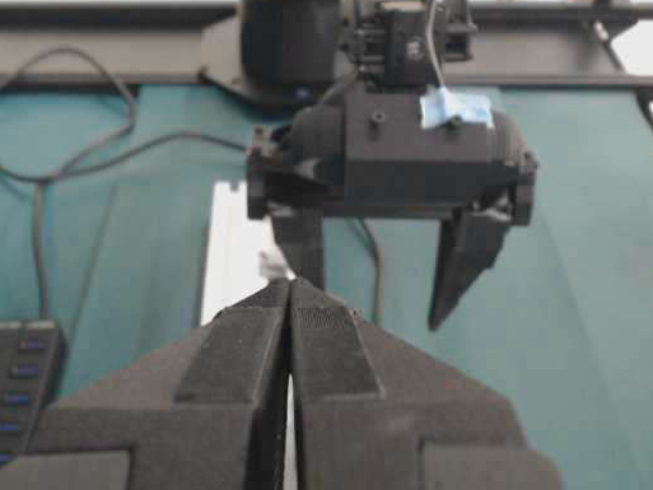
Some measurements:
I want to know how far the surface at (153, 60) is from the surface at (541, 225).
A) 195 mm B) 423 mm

B)

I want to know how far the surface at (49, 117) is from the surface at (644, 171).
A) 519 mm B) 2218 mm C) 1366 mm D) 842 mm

A)

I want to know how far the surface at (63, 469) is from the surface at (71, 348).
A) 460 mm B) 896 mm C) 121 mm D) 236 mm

A)

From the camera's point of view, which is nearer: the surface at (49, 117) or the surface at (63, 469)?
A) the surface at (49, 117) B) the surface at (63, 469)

B)

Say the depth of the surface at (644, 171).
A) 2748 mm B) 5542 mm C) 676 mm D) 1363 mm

C)

